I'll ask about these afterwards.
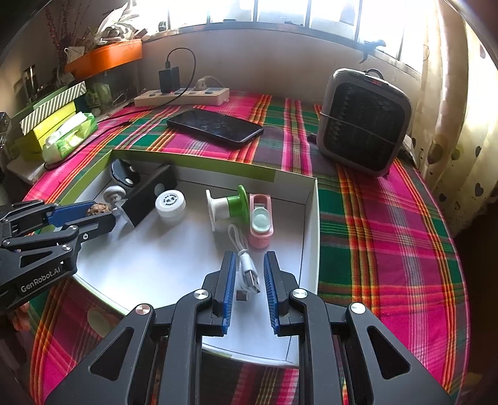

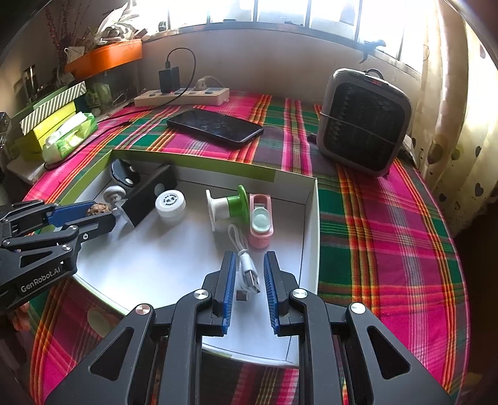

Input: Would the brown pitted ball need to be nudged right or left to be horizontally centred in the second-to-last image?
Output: right
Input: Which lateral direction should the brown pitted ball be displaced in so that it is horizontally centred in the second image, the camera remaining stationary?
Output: right
